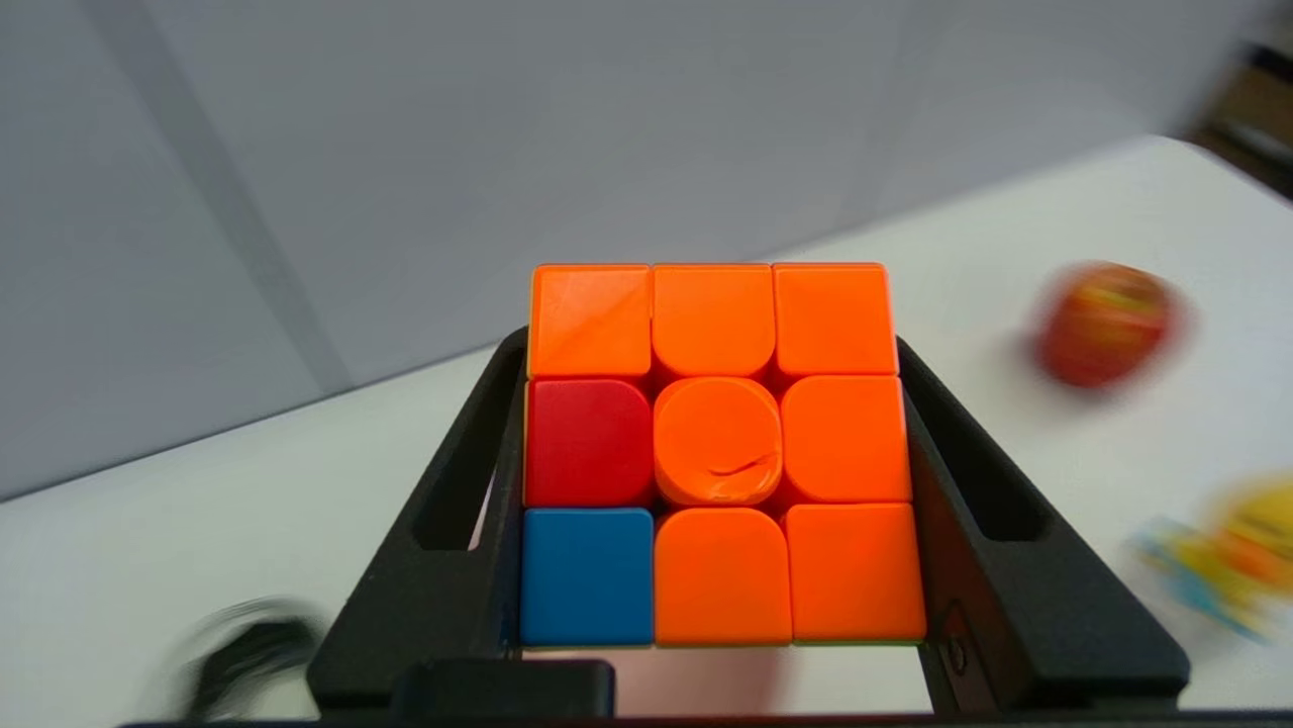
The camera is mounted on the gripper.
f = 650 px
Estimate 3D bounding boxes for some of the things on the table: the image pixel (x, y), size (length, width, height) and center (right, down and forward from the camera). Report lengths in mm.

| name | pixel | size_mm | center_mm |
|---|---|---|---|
| black plastic object | [263, 648] | [57, 26, 27] | [-193, 148, 319] |

